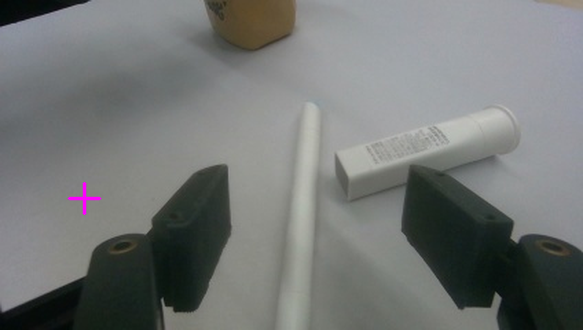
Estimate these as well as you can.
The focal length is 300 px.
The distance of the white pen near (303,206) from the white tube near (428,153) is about 6 centimetres.
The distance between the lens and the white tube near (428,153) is 14 centimetres.
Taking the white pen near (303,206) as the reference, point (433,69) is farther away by 8 centimetres.
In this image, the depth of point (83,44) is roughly 29 centimetres.
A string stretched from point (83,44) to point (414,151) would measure 32 centimetres.
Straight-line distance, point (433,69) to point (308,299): 19 centimetres.
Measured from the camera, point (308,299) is 12 centimetres away.
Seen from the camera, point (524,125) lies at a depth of 18 centimetres.
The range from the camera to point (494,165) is 16 centimetres.
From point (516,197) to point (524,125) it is 6 centimetres.
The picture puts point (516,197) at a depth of 15 centimetres.
